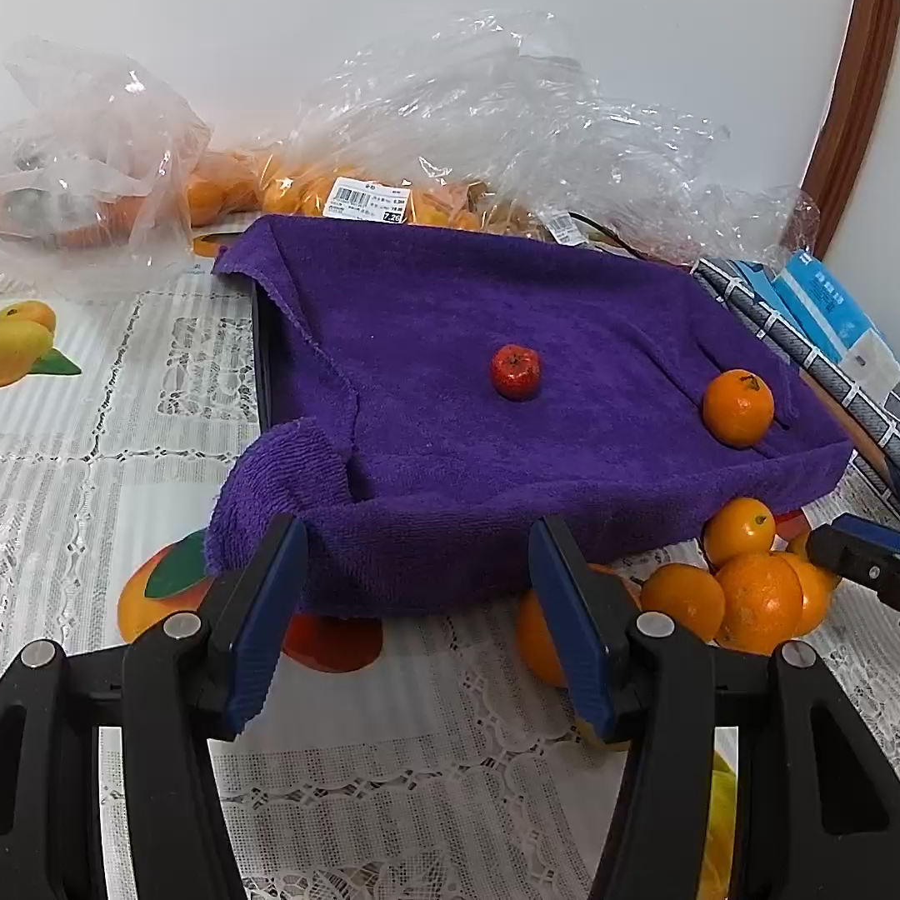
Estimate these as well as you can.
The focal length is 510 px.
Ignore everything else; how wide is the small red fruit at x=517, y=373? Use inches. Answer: About 0.9 inches.
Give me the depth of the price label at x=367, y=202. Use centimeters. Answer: About 35.0 centimeters.
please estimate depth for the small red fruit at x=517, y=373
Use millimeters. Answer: About 228 millimeters.
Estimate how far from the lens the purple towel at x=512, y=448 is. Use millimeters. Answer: About 213 millimeters.
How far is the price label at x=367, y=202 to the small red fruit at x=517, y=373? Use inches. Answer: About 7.7 inches.
